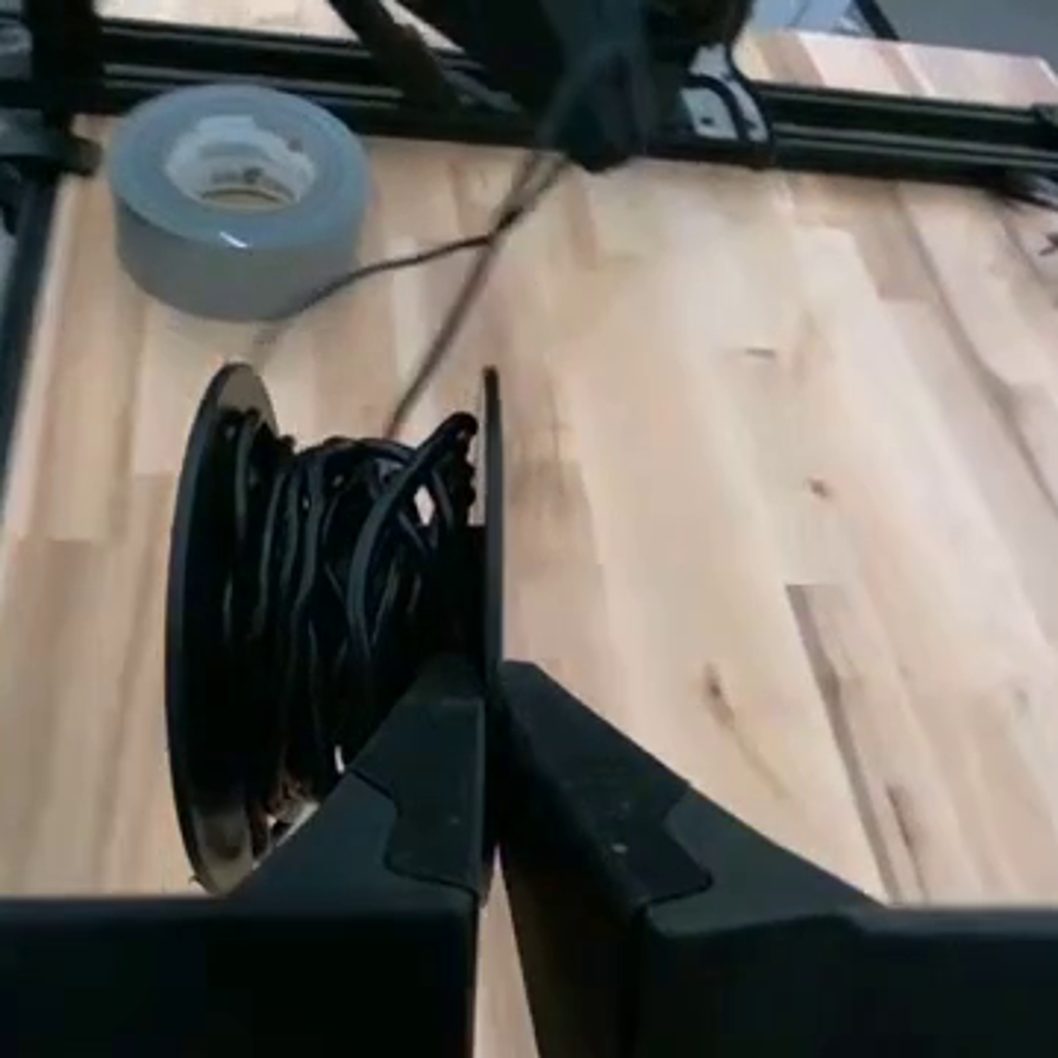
Would the wide grey tape roll need a longer hook than the black coil to pull it in to the camera?

Yes

For the wide grey tape roll and the black disc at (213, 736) to be equally far from the camera by moving only the black disc, should the black disc go away from the camera or toward the camera?

Away from the camera

If detections are sorted by top-left-origin y in descending order, which comes first, the wide grey tape roll or the black coil?

The black coil

